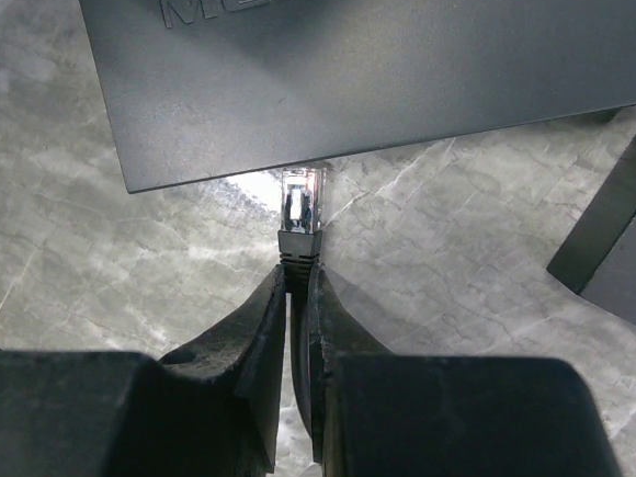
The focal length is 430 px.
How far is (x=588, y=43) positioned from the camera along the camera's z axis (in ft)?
0.35

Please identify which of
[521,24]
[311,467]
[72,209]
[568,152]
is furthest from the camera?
[72,209]

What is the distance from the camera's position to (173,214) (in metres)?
0.16

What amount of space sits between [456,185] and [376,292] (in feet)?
0.15

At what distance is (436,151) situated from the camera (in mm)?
143

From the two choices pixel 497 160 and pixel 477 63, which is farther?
pixel 497 160

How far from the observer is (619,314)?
0.402ft

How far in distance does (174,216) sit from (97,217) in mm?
32

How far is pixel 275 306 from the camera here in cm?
11.0

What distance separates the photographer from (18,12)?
0.15m

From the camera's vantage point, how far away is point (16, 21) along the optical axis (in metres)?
0.15

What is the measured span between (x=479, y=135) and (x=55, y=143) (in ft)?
0.50

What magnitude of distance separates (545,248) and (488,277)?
0.069 feet

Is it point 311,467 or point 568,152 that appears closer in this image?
point 311,467

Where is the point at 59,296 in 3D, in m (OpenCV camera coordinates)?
(-0.106, 0.024, 0.175)

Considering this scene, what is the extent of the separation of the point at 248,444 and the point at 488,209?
0.11m

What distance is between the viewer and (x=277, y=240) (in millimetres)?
157

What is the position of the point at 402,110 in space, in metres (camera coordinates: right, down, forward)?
(0.023, -0.035, 0.117)

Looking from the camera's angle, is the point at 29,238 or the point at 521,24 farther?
the point at 29,238

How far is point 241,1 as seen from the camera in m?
0.11

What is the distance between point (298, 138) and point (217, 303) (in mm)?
77

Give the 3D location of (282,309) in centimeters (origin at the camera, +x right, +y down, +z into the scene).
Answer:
(-0.9, 1.7, 10.5)

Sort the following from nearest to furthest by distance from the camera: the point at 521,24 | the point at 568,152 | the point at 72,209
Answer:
the point at 521,24 → the point at 568,152 → the point at 72,209
